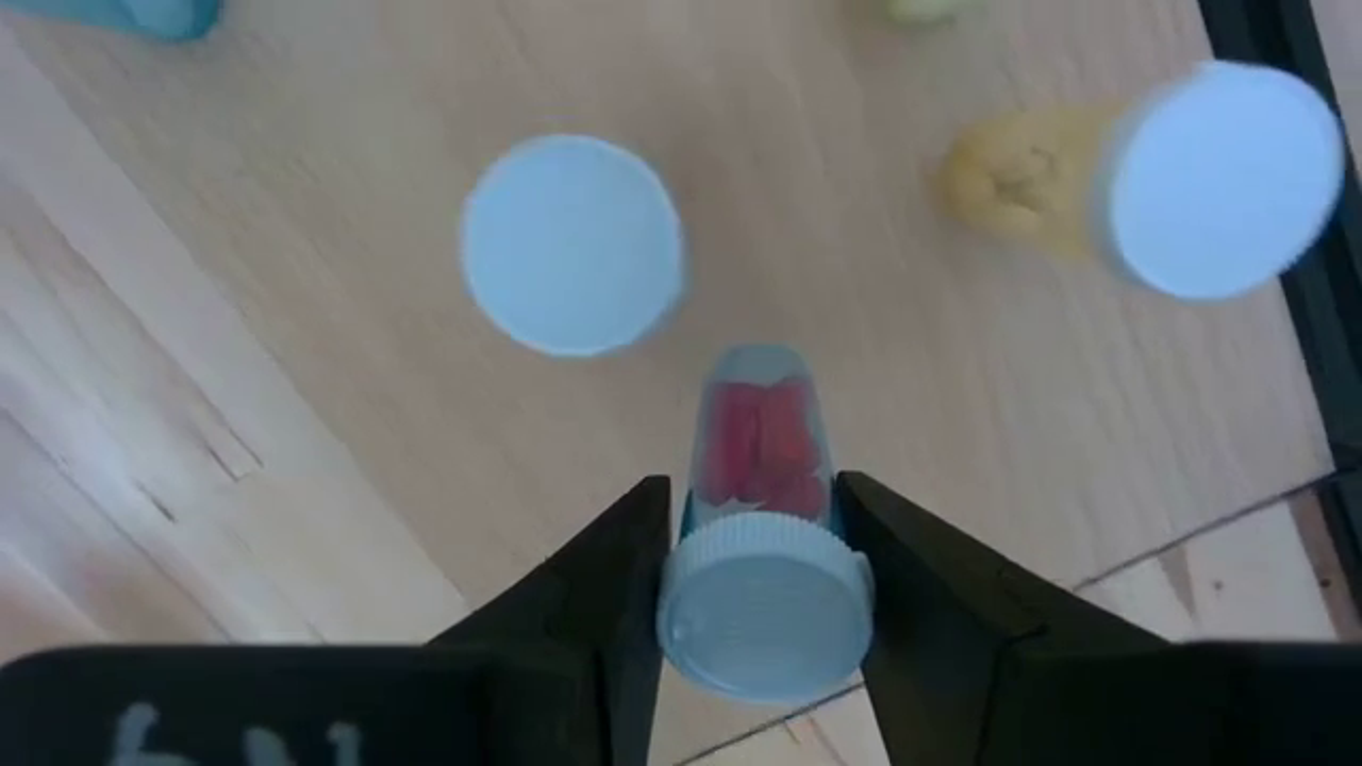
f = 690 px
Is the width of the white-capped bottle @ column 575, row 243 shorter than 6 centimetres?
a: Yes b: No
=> a
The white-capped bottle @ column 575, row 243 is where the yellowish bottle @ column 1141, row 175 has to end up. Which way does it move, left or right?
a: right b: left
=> b
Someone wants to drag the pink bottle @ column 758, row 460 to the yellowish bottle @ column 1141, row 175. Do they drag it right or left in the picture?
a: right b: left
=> a
